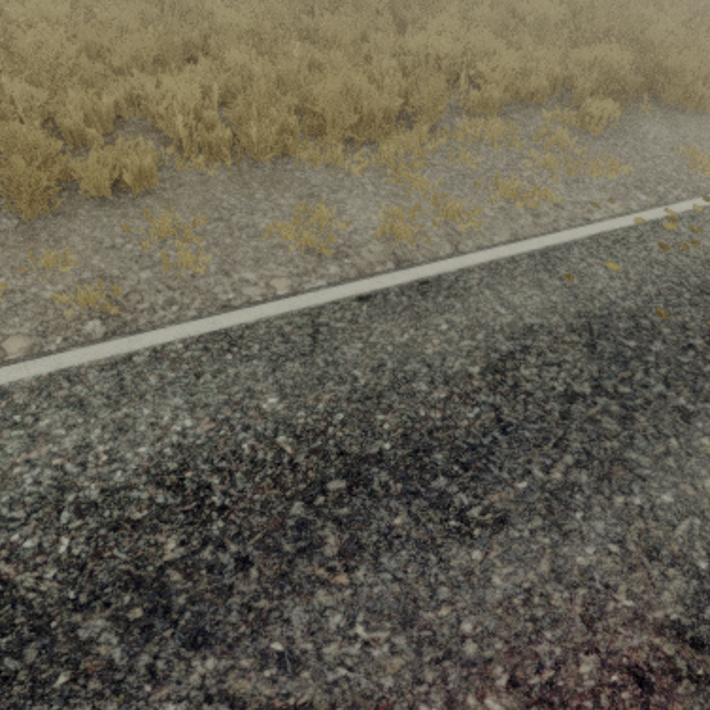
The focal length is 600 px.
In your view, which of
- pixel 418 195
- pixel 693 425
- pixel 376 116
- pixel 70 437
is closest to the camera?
pixel 70 437

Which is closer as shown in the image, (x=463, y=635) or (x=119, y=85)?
(x=463, y=635)

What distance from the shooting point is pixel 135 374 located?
4009mm

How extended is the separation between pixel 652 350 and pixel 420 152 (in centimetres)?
362

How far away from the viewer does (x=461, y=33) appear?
9496 mm

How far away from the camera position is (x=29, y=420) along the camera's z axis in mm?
3636

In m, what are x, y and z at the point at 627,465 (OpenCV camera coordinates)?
(1.77, 0.73, 3.80)

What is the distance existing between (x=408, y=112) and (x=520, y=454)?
5010 millimetres

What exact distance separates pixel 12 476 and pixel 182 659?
1468 mm

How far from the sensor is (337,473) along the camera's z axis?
11.6 ft

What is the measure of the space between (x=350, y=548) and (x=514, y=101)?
7.41 m

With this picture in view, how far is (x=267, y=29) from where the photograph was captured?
27.9 ft

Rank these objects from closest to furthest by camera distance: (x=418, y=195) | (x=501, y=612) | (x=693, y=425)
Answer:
(x=501, y=612), (x=693, y=425), (x=418, y=195)

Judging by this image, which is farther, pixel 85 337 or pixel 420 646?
pixel 85 337

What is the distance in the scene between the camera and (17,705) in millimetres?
2442

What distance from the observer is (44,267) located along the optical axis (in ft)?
16.3

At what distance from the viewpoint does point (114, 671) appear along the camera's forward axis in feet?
8.46

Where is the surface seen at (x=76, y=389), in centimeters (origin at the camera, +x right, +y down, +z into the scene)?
(-175, 24, 386)

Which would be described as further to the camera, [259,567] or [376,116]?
[376,116]

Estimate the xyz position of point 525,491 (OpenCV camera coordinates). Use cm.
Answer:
(104, 84, 356)

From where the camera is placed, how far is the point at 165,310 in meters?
4.73

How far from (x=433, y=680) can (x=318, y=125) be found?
20.2 ft

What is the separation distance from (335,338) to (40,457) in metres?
2.06
